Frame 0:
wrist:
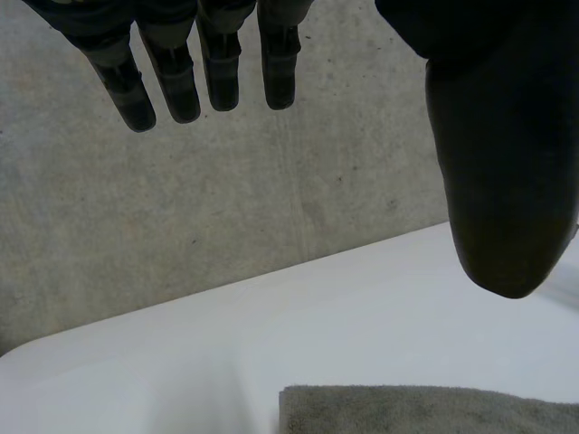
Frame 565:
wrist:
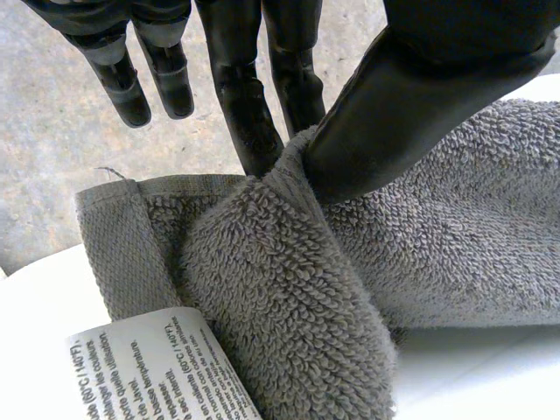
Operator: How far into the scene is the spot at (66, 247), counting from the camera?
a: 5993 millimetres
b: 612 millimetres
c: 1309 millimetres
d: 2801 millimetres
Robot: b
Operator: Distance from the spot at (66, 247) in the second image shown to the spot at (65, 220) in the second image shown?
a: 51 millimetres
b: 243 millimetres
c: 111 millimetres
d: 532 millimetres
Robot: a
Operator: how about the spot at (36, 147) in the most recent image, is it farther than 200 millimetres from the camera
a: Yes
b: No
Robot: a
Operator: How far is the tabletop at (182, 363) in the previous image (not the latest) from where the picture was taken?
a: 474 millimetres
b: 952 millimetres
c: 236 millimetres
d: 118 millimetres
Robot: a
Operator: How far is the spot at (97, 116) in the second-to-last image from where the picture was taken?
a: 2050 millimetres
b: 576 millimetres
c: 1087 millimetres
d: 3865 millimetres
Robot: b
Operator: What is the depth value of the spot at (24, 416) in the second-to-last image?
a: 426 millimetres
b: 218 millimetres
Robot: a
